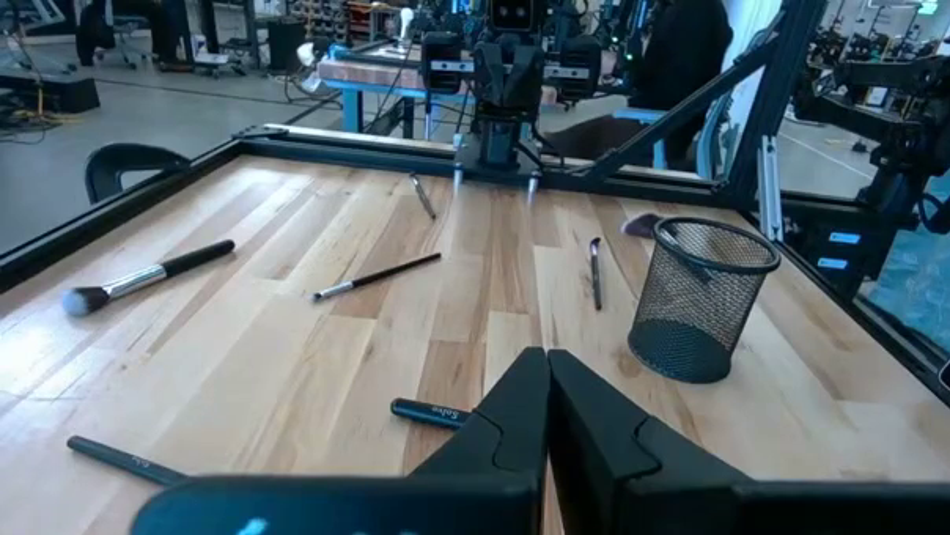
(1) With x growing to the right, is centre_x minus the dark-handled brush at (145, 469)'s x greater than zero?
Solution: Yes
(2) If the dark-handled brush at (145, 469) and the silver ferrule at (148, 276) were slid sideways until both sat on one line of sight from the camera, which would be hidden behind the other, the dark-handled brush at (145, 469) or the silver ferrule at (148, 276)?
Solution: The silver ferrule
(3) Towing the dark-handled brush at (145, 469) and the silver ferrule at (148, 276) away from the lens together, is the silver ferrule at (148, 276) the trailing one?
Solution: No
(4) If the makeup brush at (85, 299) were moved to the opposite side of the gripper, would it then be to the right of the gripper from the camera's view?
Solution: Yes
